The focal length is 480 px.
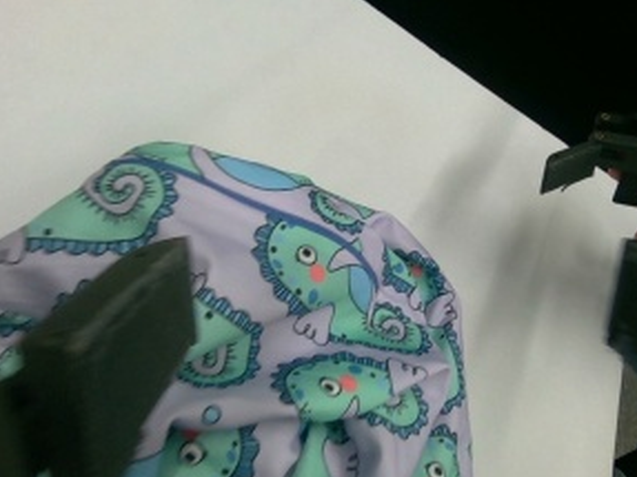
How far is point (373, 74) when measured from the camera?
0.419m

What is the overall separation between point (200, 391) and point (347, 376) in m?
0.063

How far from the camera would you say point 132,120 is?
315 mm

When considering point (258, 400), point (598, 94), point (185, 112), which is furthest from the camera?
point (598, 94)

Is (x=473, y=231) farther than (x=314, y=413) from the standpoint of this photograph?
Yes

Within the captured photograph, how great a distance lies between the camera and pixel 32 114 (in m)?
0.294

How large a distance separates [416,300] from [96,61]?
0.260 m

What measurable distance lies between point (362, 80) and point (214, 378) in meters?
0.305

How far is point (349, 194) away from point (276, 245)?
139 mm

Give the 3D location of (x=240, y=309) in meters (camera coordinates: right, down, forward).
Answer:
(-0.029, 0.027, 0.190)

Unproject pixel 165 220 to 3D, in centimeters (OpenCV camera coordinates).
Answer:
(-6.1, -0.7, 19.9)

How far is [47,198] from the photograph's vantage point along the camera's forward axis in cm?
27.1

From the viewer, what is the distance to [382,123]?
0.390 meters

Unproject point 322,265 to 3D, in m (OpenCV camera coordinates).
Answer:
(0.003, 0.012, 0.219)

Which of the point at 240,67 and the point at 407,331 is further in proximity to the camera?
the point at 240,67

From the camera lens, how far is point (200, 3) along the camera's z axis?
1.289 feet

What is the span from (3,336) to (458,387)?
0.209 metres

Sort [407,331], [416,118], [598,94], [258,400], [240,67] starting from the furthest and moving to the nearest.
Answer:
[598,94], [416,118], [240,67], [407,331], [258,400]

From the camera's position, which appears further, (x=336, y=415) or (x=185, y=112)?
(x=185, y=112)

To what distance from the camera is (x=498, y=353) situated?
1.016ft

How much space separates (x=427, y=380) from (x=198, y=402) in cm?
11.4

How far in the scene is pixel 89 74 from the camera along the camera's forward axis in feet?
1.056

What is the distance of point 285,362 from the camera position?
0.198 metres
